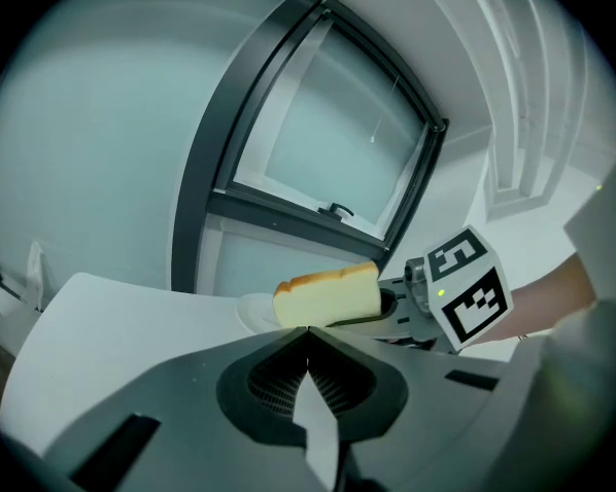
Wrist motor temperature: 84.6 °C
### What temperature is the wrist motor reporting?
The wrist motor is reporting 84.6 °C.

### Work out how far the plate located at (253,313) is from the camera's viewpoint. Reply in plain English.
The distance from the camera to the plate located at (253,313) comes out to 26.7 centimeters.

### Give an estimate of the distance between the plate located at (253,313) and the point at (350,216). Reply in plain English.
From the plate located at (253,313) to the point at (350,216) it is 56.7 centimeters.

### For this image, determine the depth of the point at (172,160). Reply in plain English.
The camera is separated from the point at (172,160) by 33.1 centimeters.

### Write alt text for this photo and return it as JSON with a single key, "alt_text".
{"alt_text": "Fisheye view from a gripper camera showing a piece of bread by a white table, with a dark-framed window behind and a second gripper with black and white markers on the right."}

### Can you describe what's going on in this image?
A wide-angle gripper camera looks across a white table in a pale room with a dark-framed window, where a piece of bread sits in front of another gripper carrying black and white square markers.

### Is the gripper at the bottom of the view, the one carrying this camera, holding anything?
No, nothing can be seen held in the gripper at the bottom of the view.

### From the camera's point of view, is the bread located at (329,294) more than 30 centimeters away?
no

